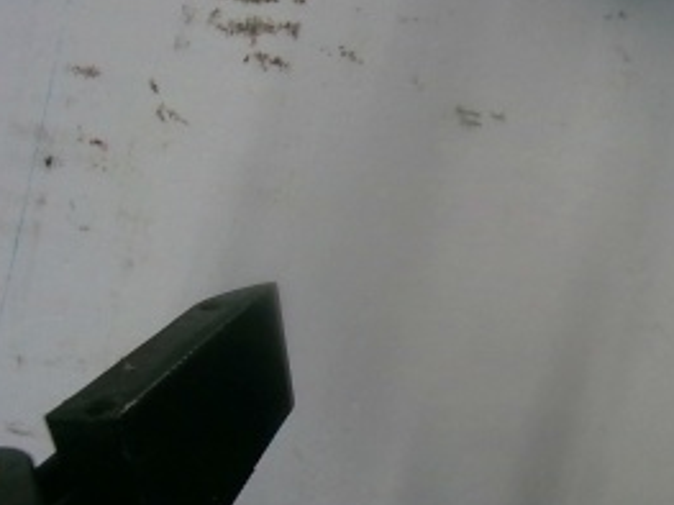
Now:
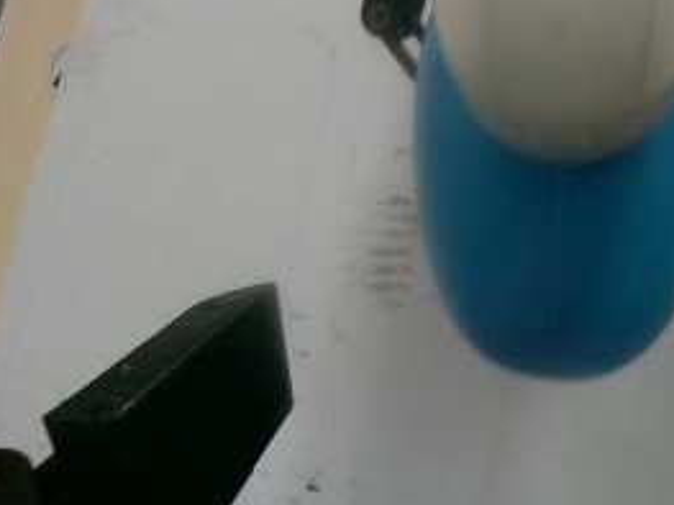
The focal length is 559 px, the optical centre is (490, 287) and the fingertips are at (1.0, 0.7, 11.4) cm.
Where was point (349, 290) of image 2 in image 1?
[190, 28]
